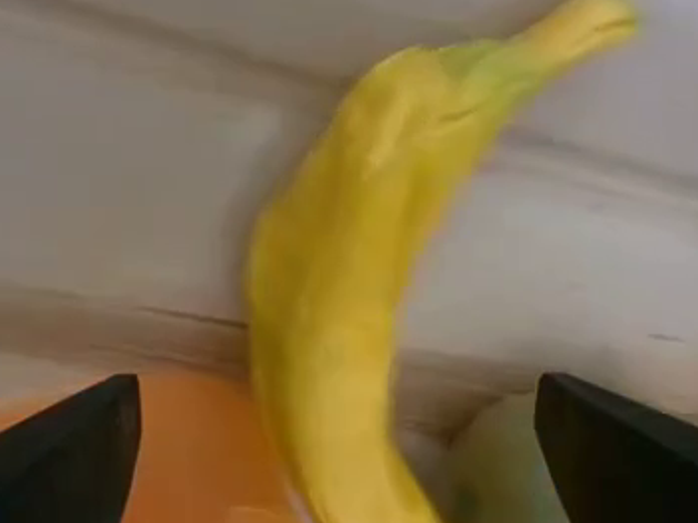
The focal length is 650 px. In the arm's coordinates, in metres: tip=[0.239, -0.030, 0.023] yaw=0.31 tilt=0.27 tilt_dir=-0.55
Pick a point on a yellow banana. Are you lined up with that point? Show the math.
Yellow banana: pixel (349, 221)
Spot straight below the gripper: (340, 384)
Offset right in the image ~ 0.002 m
Offset up in the image ~ 0.027 m
Image right, in the arm's axes = (cos(yaw), sin(yaw)) = (cos(0.31), sin(0.31)) = (0.952, 0.305)
Image up, in the arm's axes = (-sin(yaw), cos(yaw)) = (-0.305, 0.952)
Move = offset right * image right + offset up * image up = 0.002 * (0.952, 0.305) + 0.027 * (-0.305, 0.952) = (-0.006, 0.026) m
New position = tip + move = (0.239, -0.030) + (-0.006, 0.026) = (0.233, -0.004) m
Length of the move = sqrt((-0.006)**2 + 0.026**2) = 0.027 m
Lined up (within 0.02 m)? 0.027 >= 0.02, so no
